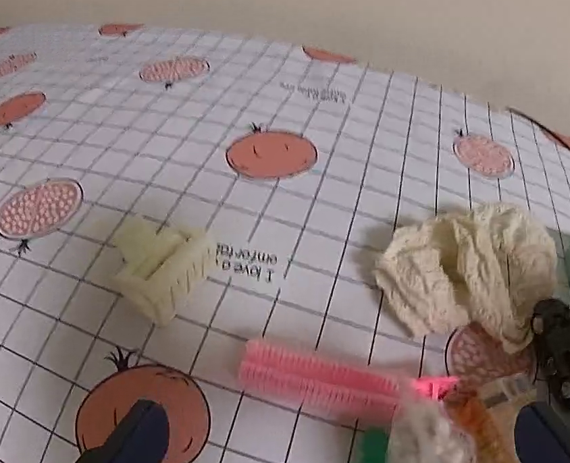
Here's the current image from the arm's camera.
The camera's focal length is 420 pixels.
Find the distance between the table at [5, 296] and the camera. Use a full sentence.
The distance between the lens and the table at [5, 296] is 0.219 metres.
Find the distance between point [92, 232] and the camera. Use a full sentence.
The distance between the lens and point [92, 232] is 0.258 metres.
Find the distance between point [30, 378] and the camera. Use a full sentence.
The distance between the lens and point [30, 378] is 0.187 metres.
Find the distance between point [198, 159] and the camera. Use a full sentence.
The distance between the lens and point [198, 159] is 0.312 metres.
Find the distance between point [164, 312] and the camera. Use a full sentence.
The distance between the lens and point [164, 312] is 0.209 metres.
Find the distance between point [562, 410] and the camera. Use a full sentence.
The distance between the lens and point [562, 410] is 0.190 metres.
